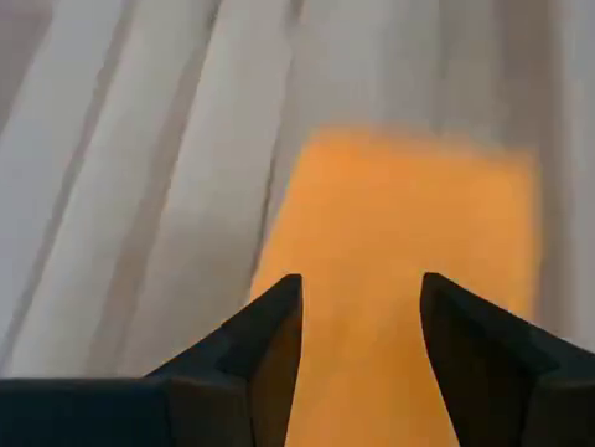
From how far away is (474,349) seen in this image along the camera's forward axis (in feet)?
0.239

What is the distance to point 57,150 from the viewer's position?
206mm

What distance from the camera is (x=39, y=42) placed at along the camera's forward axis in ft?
0.744

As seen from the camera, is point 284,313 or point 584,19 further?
point 584,19

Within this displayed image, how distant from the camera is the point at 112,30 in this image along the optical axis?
22.5 cm

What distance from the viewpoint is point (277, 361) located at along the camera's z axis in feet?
0.233

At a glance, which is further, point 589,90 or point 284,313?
point 589,90

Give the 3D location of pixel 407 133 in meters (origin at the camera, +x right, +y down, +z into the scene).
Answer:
(0.054, -0.044, 0.192)

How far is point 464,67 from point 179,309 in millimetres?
183

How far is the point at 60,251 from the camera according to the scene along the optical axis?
7.49 inches

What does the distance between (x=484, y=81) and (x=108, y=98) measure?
7.60 inches

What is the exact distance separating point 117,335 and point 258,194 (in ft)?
0.283

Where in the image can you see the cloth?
(410, 236)

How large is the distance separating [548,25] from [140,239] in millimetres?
236

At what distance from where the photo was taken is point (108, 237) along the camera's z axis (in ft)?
0.624

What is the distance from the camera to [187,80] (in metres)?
0.212

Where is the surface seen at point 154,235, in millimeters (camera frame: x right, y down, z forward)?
(-65, 5, 189)
